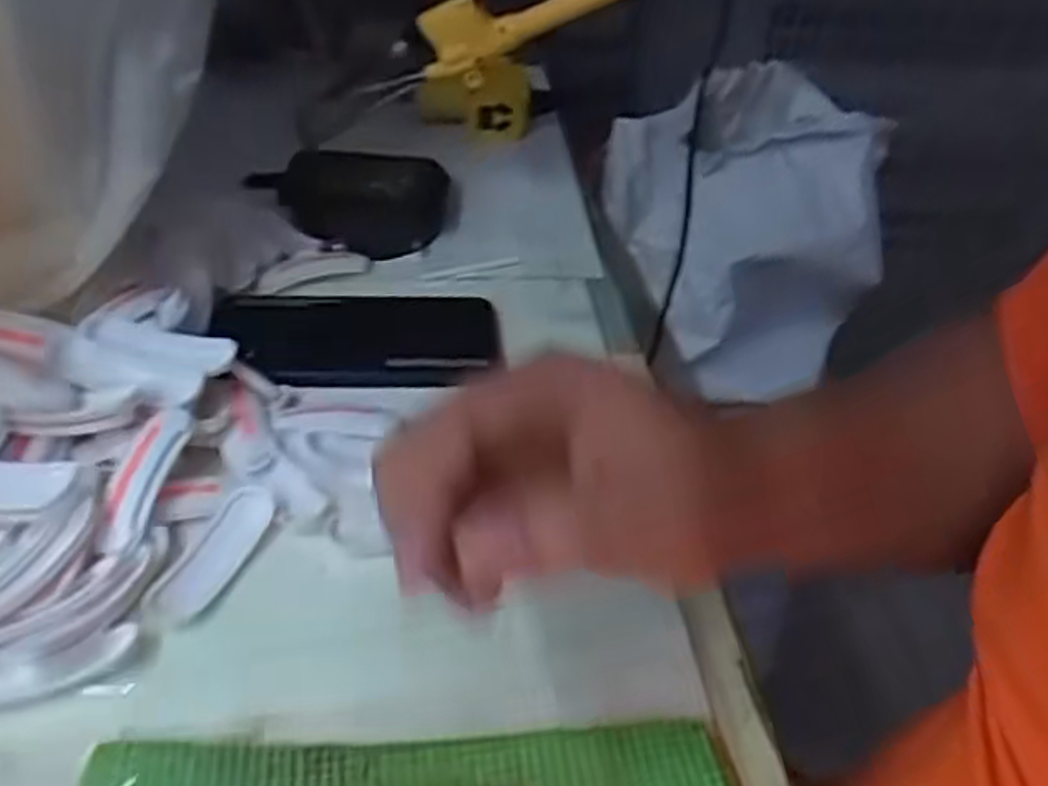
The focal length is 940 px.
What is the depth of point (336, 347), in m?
0.517
